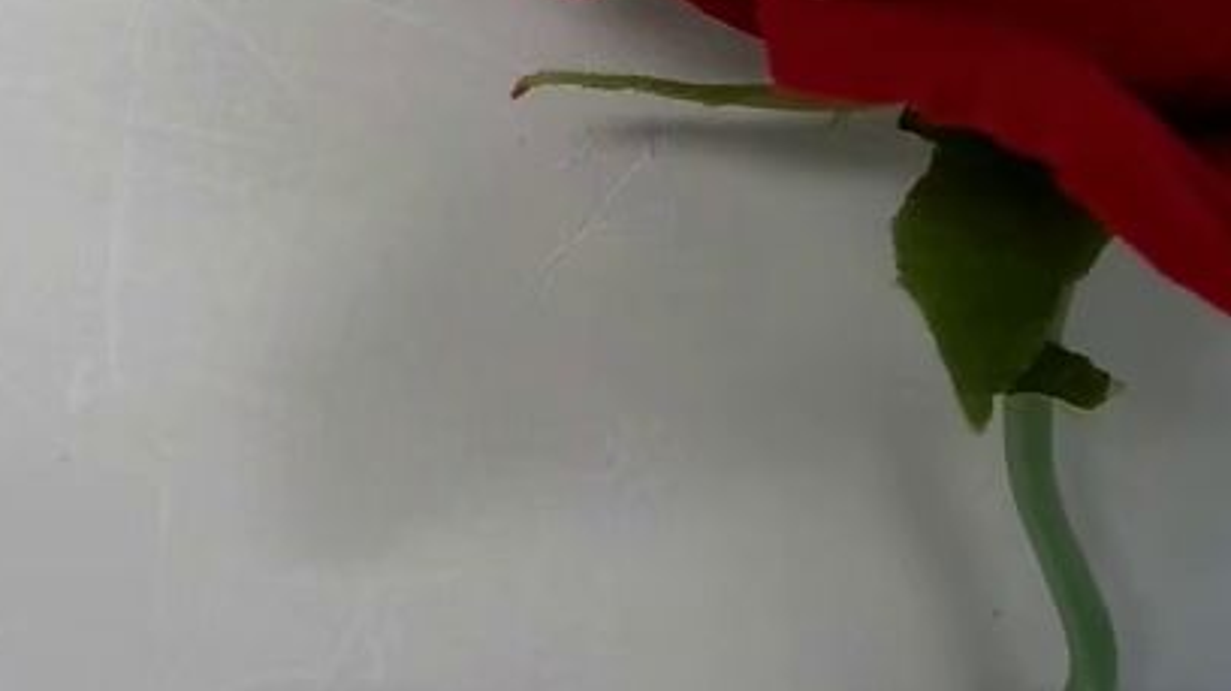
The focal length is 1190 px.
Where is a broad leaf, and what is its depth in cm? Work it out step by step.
Position in the image: (994, 257)
Opposite edges: (899, 274), (1070, 288)
Apparent span = sqrt((1070 - 899)^2 + (288 - 274)^2) = 172 px
True span: about 1.1 cm
Depth = focal length * true span / apparent span = 1190 * 1.1 / 172 = 7.6 cm
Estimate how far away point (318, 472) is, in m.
0.13
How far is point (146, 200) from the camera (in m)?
0.12
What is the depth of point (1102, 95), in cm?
5.9
